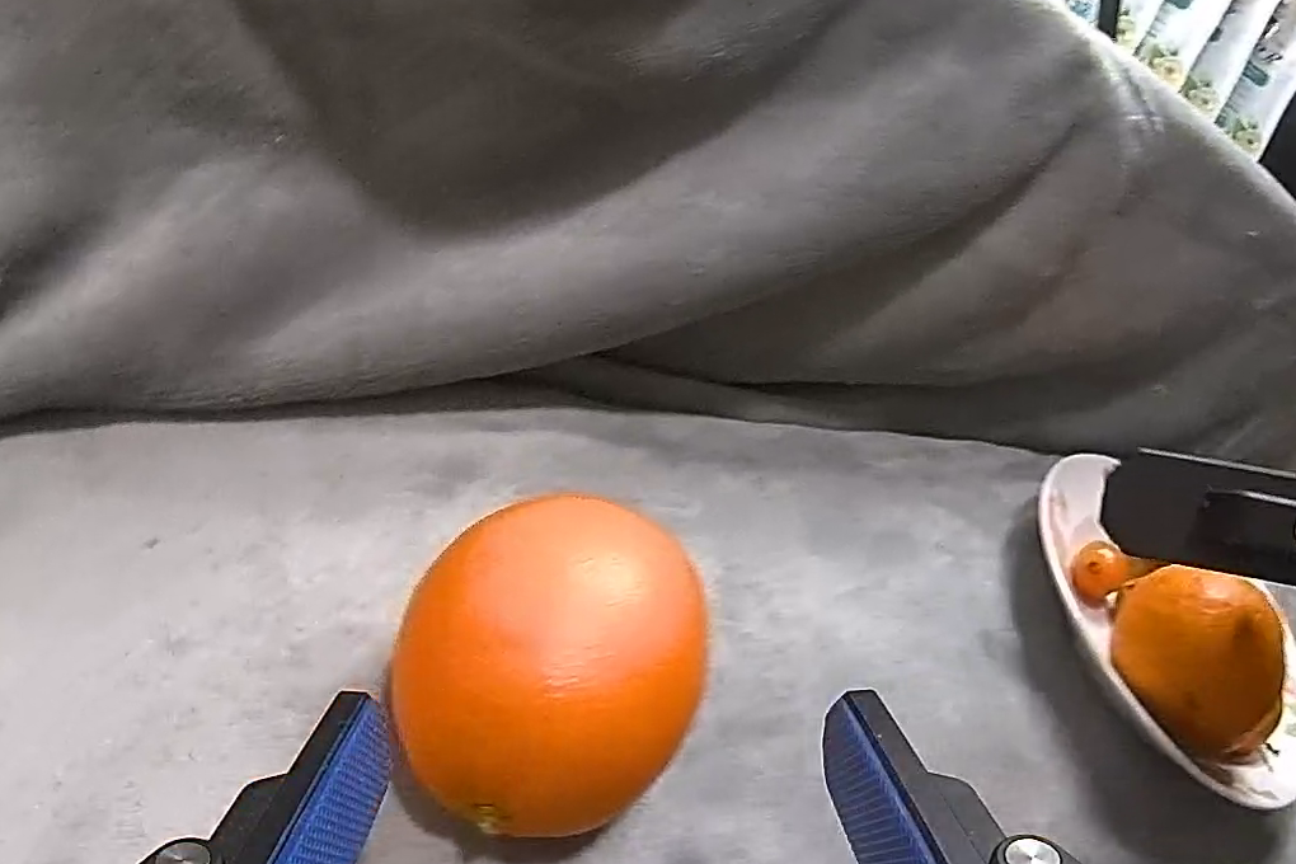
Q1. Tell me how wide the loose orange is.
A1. Approx. 6.0 cm.

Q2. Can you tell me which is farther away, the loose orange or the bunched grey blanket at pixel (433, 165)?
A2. The bunched grey blanket.

